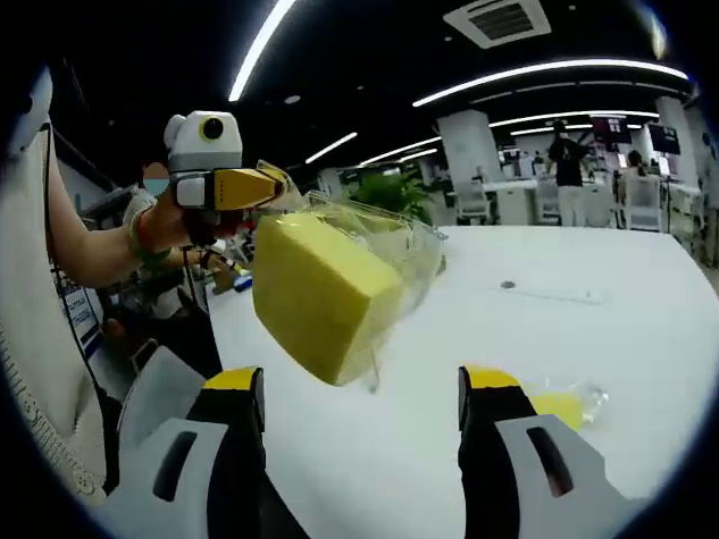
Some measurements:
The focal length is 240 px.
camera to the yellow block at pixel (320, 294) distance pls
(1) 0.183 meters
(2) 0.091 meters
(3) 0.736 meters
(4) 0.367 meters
2
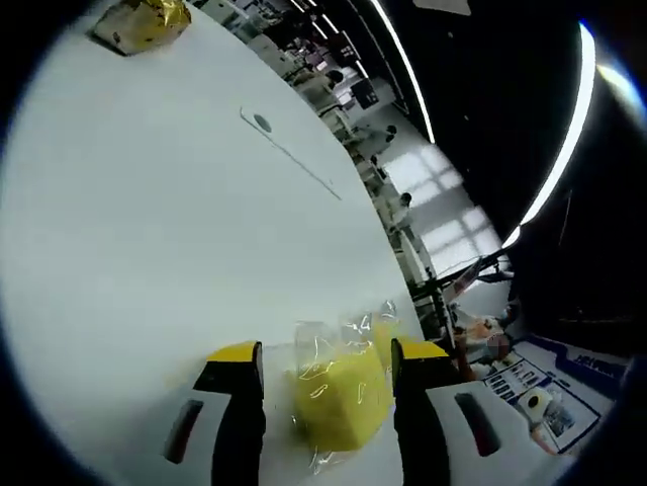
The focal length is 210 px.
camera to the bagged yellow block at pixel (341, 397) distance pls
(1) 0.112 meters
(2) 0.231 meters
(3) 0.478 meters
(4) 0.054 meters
1
